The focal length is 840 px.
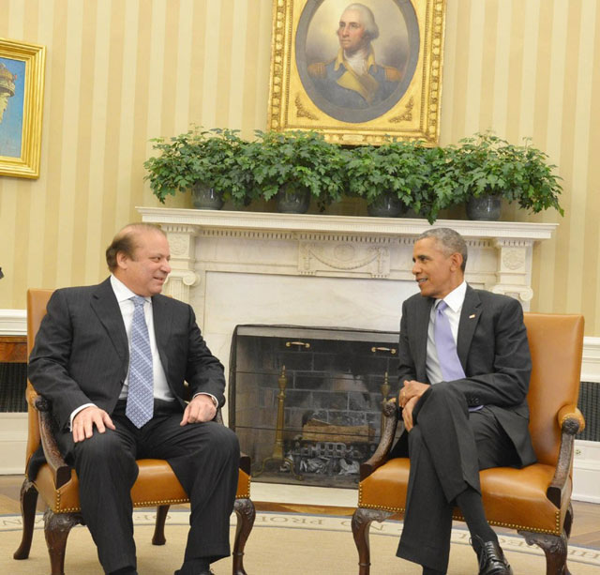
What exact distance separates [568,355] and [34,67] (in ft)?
12.5

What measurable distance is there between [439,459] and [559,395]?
2.38 ft

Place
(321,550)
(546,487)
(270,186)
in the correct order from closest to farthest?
1. (546,487)
2. (321,550)
3. (270,186)

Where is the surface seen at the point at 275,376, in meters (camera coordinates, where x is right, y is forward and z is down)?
(-0.16, 5.27, 0.56)

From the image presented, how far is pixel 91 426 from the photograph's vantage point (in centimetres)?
284

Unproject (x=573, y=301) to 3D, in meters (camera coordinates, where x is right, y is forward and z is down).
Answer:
(1.74, 5.32, 0.09)

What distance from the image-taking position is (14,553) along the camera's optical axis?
3.49m

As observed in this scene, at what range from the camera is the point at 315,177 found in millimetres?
4930

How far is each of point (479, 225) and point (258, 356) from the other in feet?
5.27

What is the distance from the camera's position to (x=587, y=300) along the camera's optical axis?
531cm

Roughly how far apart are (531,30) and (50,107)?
3137mm

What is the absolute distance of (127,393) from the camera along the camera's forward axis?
3162mm

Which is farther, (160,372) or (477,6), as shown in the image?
(477,6)

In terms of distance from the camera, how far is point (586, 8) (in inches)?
210

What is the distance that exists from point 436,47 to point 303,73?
859 mm

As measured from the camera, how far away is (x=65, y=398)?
296cm

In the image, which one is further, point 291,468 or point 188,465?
point 291,468

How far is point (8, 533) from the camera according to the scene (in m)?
3.83

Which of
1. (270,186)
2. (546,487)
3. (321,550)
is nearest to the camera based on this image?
(546,487)

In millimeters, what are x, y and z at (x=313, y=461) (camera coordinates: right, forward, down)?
(85, 5250, 1093)

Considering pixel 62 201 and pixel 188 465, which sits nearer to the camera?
pixel 188 465

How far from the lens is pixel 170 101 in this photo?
546 cm

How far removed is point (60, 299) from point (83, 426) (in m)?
0.58
